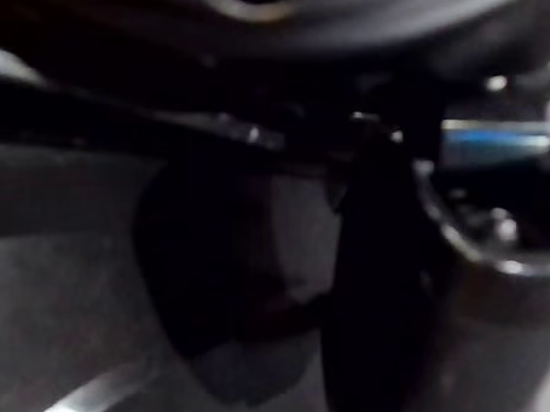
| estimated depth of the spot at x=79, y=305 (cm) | 6.3 |
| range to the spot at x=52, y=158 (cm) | 5.9 |
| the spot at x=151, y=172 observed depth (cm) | 6.6 |
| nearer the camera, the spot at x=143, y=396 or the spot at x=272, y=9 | spot at x=272, y=9 |
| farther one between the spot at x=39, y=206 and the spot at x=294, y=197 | spot at x=294, y=197 |
